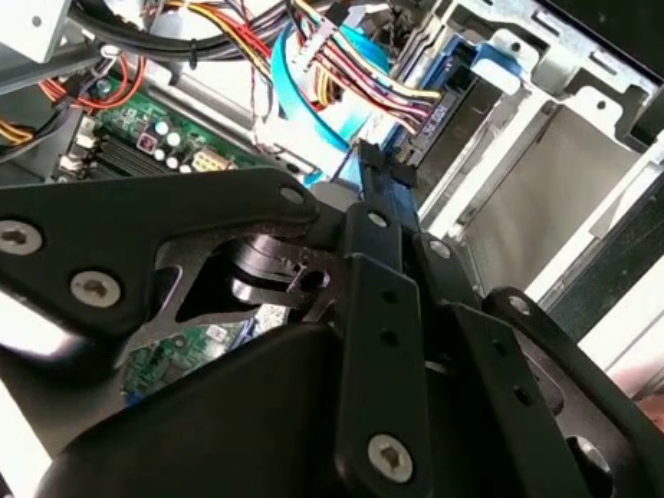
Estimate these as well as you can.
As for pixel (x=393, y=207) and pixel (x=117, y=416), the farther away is pixel (x=393, y=207).
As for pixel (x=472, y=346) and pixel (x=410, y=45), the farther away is pixel (x=410, y=45).
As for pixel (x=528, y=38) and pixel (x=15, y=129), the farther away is pixel (x=15, y=129).
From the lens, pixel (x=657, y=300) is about 15.7 in away.
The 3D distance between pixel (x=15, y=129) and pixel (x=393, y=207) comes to 10.6 in.
